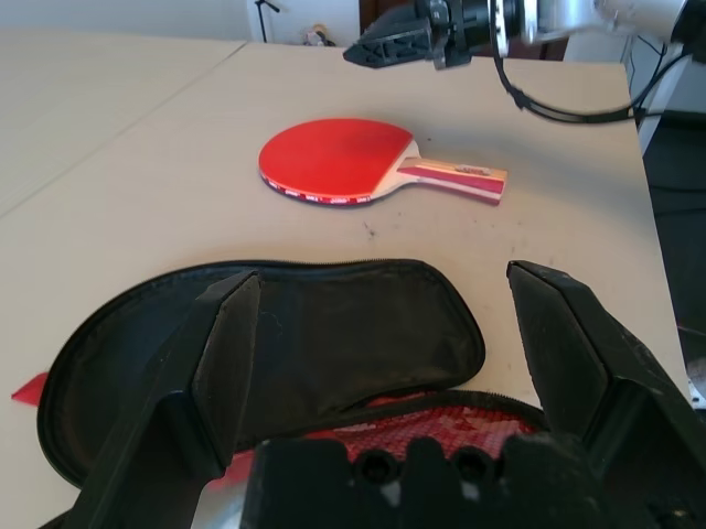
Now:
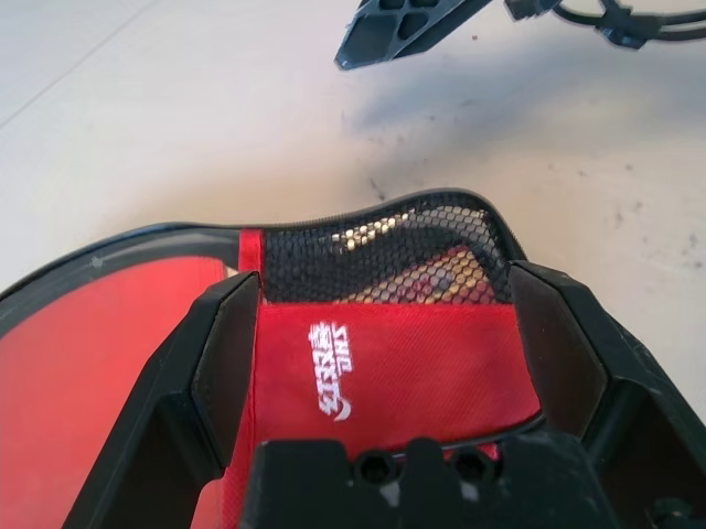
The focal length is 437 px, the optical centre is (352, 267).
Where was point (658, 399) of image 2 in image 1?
on the gripper
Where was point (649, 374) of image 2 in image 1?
on the gripper
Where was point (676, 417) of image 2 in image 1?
on the gripper
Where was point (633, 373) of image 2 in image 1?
on the gripper
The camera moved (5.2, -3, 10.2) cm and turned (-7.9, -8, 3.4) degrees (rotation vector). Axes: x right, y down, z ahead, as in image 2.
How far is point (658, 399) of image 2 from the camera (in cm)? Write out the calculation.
In image 1: it moves with the camera, so can't triangulate
Depth: about 7.2 cm
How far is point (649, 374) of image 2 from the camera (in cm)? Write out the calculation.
In image 1: it moves with the camera, so can't triangulate
Depth: about 7.5 cm
